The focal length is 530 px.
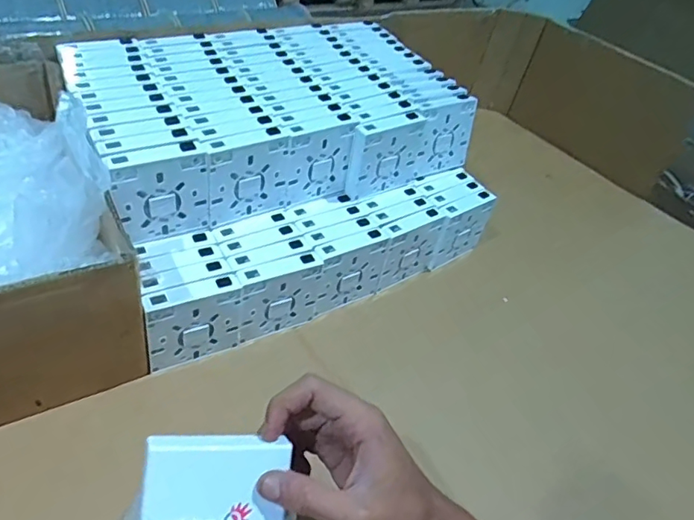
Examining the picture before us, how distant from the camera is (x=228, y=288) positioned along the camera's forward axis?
1.536ft

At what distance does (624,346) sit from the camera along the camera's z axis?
0.754m

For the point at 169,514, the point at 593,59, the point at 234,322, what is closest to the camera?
the point at 169,514

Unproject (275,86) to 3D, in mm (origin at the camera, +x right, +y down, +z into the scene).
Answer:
(-80, -193, 581)

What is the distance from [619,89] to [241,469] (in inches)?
33.65

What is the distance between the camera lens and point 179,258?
1.581 feet

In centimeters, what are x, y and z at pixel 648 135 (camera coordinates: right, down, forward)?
(49.7, -20.5, 89.3)

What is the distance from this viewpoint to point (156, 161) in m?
0.445

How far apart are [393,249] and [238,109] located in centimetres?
21.9

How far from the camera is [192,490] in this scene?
30.0cm

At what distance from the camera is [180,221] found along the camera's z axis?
0.498m

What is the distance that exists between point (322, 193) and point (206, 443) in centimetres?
34.1

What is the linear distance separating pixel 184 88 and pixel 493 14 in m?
0.598

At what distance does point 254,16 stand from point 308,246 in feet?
7.785

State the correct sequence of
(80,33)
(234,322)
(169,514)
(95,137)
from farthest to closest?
(80,33)
(234,322)
(95,137)
(169,514)

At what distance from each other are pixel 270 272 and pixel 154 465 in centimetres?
23.0

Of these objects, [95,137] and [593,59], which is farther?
[593,59]

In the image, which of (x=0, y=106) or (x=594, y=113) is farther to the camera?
(x=594, y=113)

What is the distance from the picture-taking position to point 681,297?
94.8 centimetres

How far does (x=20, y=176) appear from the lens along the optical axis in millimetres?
438

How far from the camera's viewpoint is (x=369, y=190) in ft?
1.988

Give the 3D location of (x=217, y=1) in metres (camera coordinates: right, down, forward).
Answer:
(-0.647, -1.283, 2.596)

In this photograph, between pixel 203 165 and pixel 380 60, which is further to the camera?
pixel 380 60
